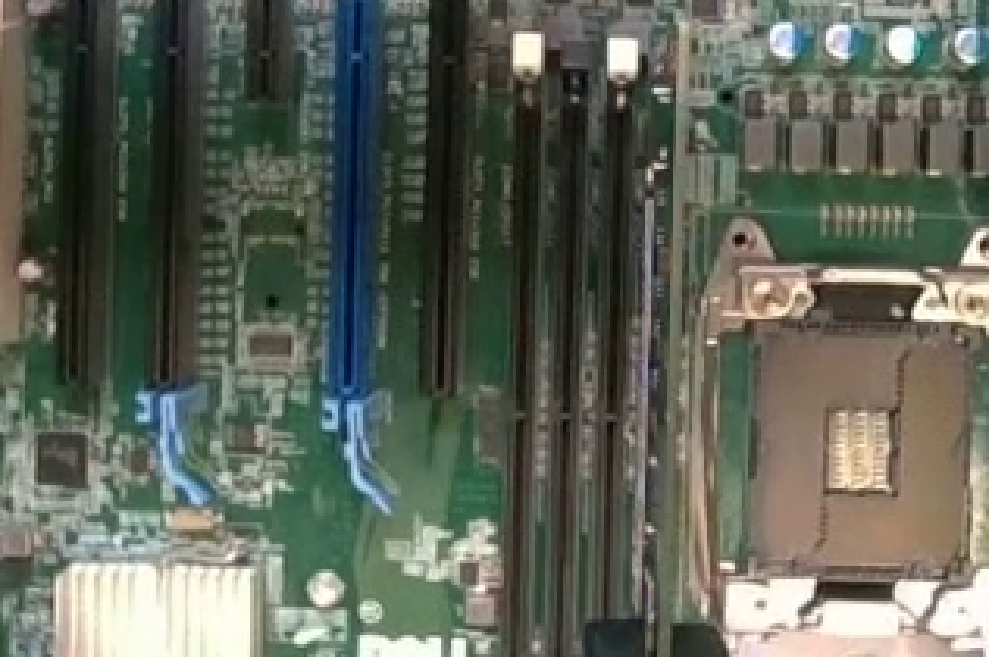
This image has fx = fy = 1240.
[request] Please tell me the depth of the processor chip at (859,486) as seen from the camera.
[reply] about 28.2 cm
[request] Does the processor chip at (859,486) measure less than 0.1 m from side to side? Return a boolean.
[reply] true
